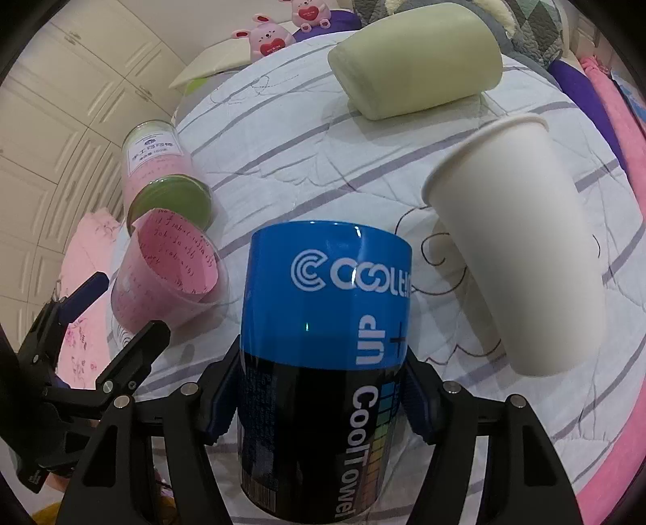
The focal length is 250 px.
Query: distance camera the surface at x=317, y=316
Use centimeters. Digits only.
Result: 6.8
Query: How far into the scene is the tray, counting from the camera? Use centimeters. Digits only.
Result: No tray in this image
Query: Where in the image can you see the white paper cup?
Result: x=517, y=267
